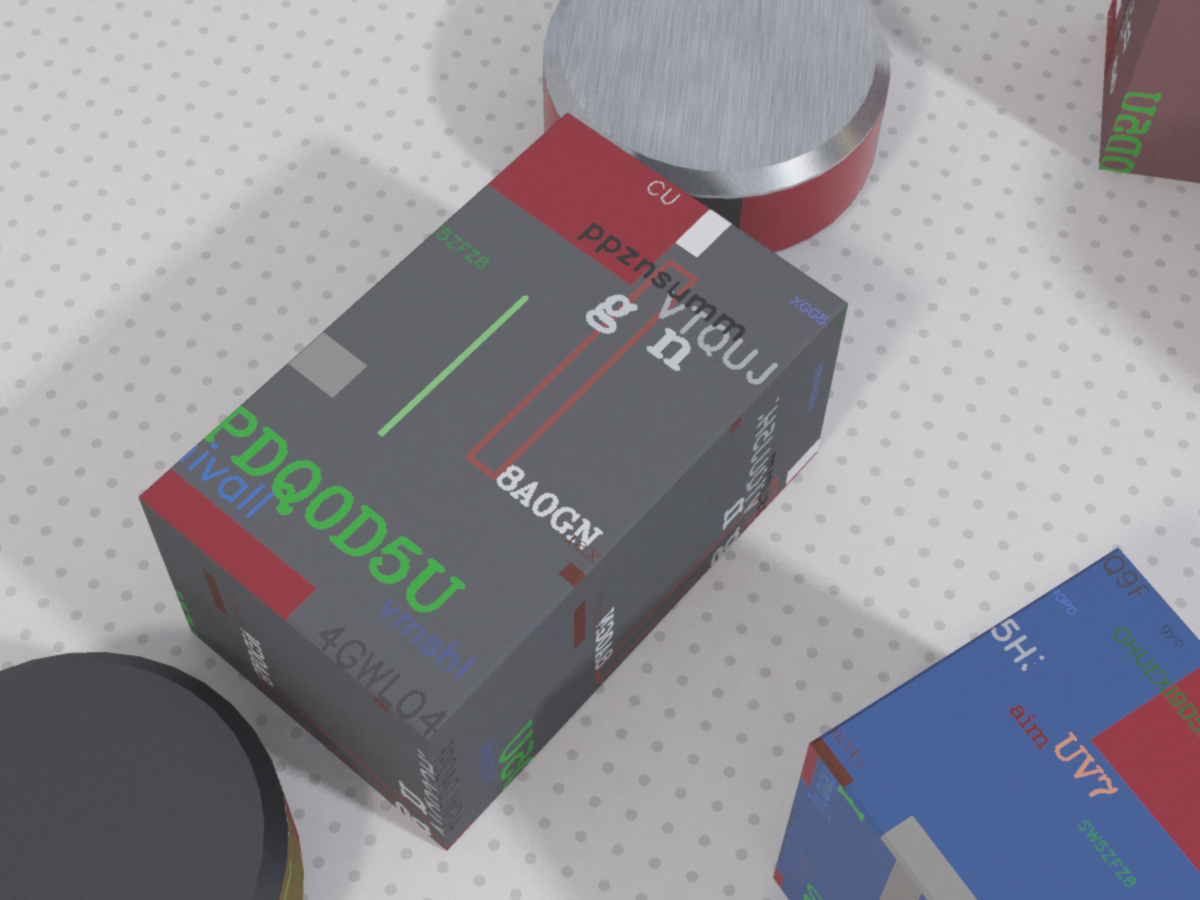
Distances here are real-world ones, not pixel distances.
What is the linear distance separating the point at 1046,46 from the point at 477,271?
19.8 centimetres

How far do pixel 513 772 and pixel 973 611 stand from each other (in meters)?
0.110

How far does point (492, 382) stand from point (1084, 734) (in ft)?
0.440

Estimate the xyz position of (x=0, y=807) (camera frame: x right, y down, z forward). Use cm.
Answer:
(-11.6, 6.9, 38.6)

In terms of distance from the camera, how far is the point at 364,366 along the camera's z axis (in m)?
0.403

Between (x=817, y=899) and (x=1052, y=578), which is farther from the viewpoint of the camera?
(x=1052, y=578)

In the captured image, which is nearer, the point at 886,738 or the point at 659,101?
the point at 886,738

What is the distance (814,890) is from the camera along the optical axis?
1.290ft

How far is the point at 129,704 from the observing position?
15.62 inches

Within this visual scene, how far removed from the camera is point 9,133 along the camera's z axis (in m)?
0.513

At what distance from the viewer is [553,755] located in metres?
0.430

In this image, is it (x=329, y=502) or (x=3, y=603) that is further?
(x=3, y=603)

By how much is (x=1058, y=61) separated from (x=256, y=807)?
0.958 ft

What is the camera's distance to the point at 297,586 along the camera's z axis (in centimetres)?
37.8

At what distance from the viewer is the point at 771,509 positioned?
46.0cm

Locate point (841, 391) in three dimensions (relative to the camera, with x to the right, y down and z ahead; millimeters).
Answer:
(58, -14, 477)

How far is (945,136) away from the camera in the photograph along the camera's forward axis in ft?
1.692
